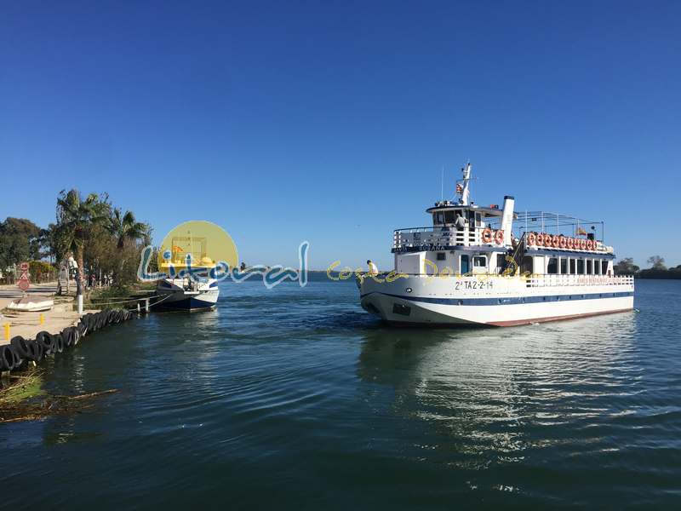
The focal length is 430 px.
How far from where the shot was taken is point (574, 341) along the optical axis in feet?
71.9

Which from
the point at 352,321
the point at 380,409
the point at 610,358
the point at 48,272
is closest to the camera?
the point at 380,409

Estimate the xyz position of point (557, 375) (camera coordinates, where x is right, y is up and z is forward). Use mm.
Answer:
(7604, -4181, 15008)

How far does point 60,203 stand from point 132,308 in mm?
10558

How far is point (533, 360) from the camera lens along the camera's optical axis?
17.4 m

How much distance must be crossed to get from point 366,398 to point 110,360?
10.9 m

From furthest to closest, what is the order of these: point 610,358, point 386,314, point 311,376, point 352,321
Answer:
point 352,321 > point 386,314 > point 610,358 > point 311,376

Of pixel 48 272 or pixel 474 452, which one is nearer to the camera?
pixel 474 452

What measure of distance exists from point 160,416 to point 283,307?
3204 centimetres

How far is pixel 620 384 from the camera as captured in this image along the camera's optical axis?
13.9 m

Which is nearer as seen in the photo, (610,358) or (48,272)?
(610,358)

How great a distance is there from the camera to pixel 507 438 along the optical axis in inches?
369

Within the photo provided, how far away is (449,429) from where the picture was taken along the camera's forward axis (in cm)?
978

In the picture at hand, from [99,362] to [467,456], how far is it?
14243 millimetres

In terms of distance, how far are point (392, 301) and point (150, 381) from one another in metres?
14.2

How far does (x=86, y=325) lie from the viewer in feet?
72.1

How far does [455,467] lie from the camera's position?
7.98 meters

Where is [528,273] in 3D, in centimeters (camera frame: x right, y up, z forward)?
(1226, -120, 2803)

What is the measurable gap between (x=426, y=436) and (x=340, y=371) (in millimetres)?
6091

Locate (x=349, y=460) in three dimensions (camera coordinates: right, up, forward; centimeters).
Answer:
(17, -392, 821)

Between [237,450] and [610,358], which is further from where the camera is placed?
[610,358]

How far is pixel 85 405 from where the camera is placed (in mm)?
11031

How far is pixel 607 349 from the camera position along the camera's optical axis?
20.2 meters
